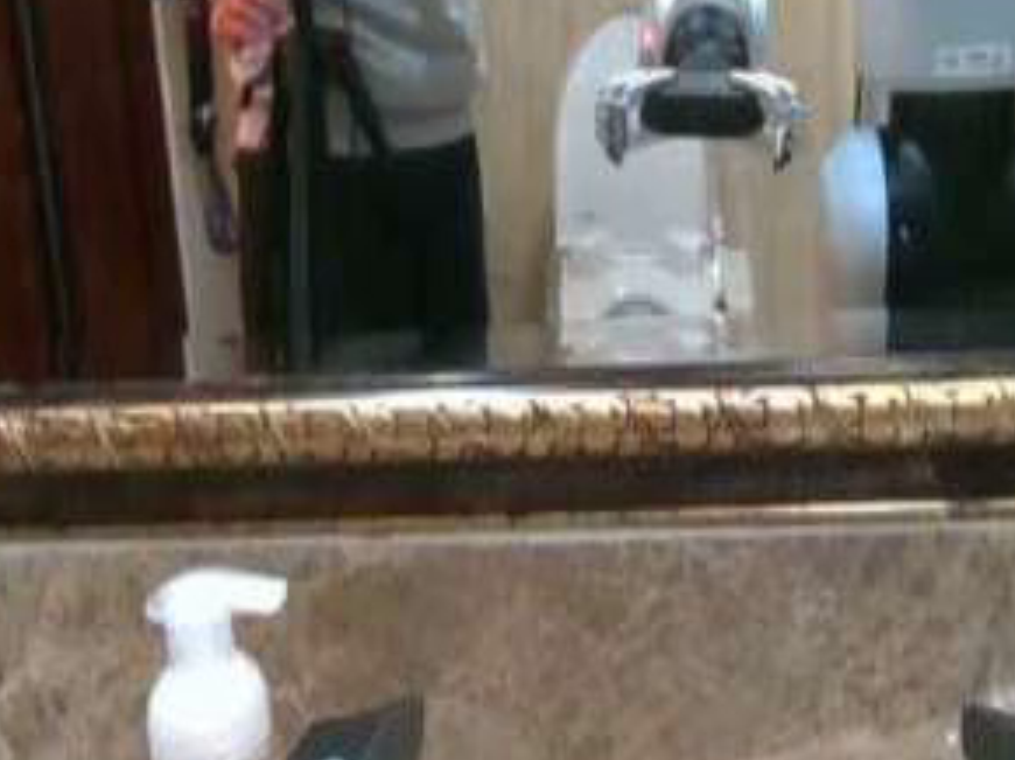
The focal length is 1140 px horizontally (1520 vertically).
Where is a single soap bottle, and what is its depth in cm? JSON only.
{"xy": [211, 684], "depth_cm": 33.5}
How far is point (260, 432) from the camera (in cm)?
40.0
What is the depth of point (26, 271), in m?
1.50
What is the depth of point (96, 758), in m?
0.44
